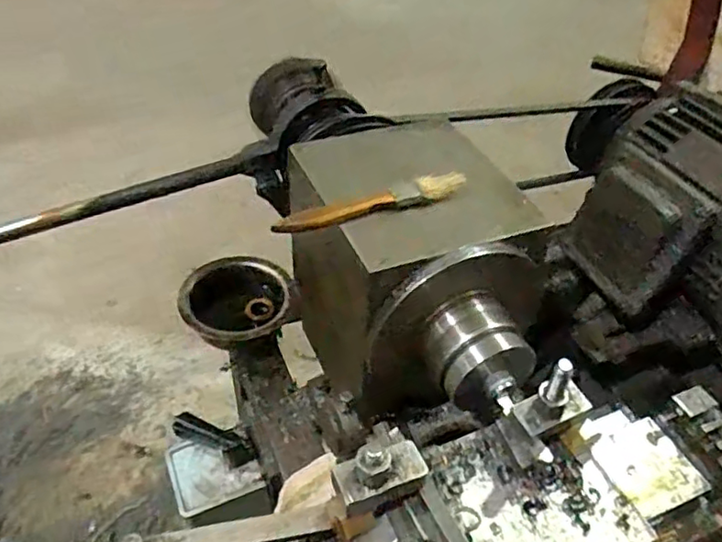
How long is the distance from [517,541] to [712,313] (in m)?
0.35

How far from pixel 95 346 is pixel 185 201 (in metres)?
0.46

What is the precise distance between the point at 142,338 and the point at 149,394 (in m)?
0.18

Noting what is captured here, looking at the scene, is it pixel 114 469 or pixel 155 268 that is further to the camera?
pixel 155 268

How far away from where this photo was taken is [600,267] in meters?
0.64

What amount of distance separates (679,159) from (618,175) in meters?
0.07

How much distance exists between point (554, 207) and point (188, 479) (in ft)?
1.74

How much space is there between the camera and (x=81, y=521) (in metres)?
1.32

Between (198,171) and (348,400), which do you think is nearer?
(348,400)

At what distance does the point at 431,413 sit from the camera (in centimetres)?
55.6

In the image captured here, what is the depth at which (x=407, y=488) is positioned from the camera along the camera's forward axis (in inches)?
14.56

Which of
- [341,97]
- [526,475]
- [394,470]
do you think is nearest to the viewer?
[394,470]

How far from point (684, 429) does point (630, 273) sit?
0.591 ft

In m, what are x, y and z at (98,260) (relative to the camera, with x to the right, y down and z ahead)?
(-0.749, -0.030, 1.767)

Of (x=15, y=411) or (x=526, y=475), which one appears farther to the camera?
(x=15, y=411)

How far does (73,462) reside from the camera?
140.9 cm

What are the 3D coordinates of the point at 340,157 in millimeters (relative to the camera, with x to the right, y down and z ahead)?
(-18, -100, 542)

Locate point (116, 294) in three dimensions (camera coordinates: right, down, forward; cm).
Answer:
(-72.1, 6.9, 182.7)

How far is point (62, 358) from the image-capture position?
1594 millimetres

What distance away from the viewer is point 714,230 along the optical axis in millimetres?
558

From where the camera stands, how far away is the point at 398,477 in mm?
365

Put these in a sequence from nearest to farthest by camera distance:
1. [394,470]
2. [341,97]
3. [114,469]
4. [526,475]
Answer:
[394,470]
[526,475]
[341,97]
[114,469]

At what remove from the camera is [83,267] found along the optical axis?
5.832 feet
